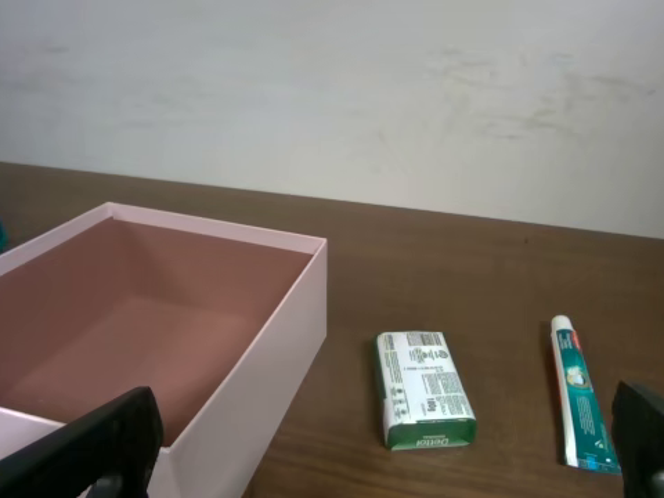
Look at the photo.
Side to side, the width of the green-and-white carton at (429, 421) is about 54 mm.
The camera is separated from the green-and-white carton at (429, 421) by 274 mm.
